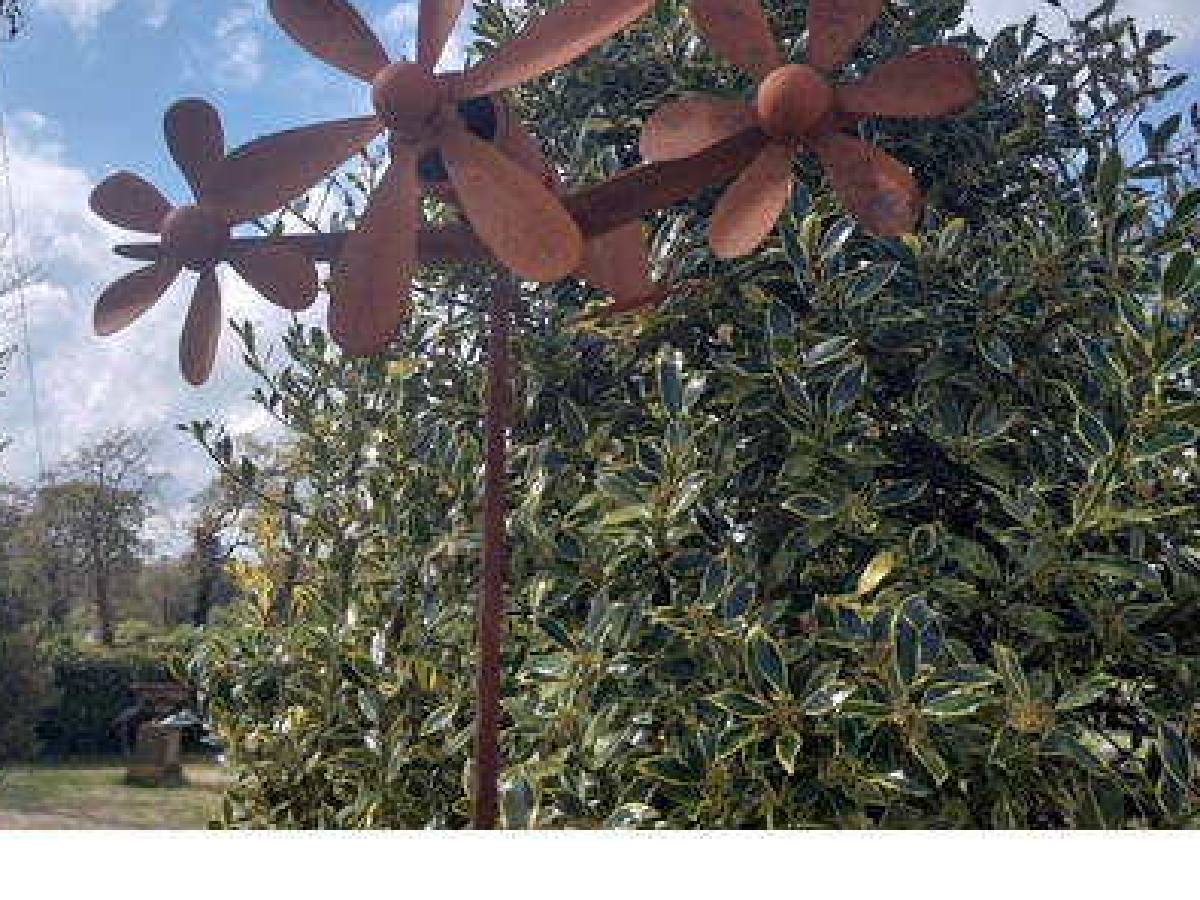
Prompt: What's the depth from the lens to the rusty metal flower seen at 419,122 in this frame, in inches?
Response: 40.5 inches

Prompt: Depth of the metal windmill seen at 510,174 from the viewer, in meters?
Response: 0.996 meters

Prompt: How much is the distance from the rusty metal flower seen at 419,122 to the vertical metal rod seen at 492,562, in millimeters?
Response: 376 millimeters

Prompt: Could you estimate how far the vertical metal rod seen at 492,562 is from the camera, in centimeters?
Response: 107.6 centimeters

